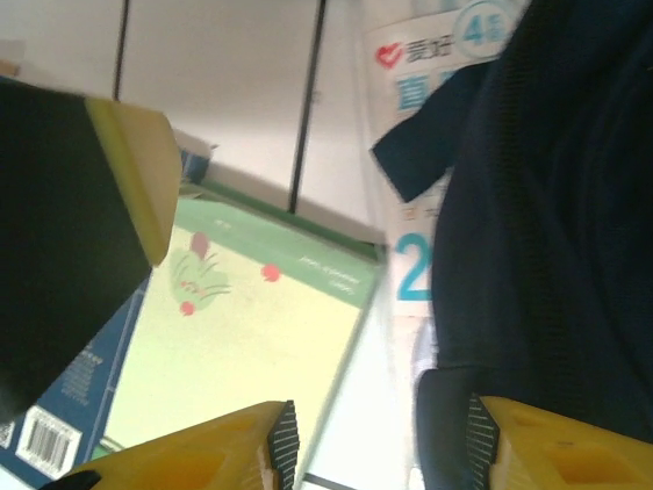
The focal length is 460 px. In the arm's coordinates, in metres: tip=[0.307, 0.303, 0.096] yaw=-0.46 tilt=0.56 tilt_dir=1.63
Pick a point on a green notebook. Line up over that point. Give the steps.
Green notebook: at (257, 301)
Going straight down, the gripper lands at: (443, 351)
Offset right in the picture ≈ -0.071 m
Offset up in the picture ≈ 0.019 m
Picture right, in the arm's axes = (cos(yaw), sin(yaw)) = (cos(-0.46), sin(-0.46)) = (0.896, -0.444)
Picture up, in the arm's axes = (-sin(yaw), cos(yaw)) = (0.444, 0.896)
Move = offset right × picture right + offset up × picture up = -0.071 × (0.896, -0.444) + 0.019 × (0.444, 0.896) = (-0.055, 0.049) m
Goal = tip + move = (0.307, 0.303) + (-0.055, 0.049) = (0.252, 0.352) m
Distance to move = √((-0.055)² + 0.049²) = 0.074 m
Lined up to begin with (within 0.02 m)? 0.074 ≥ 0.02, so no
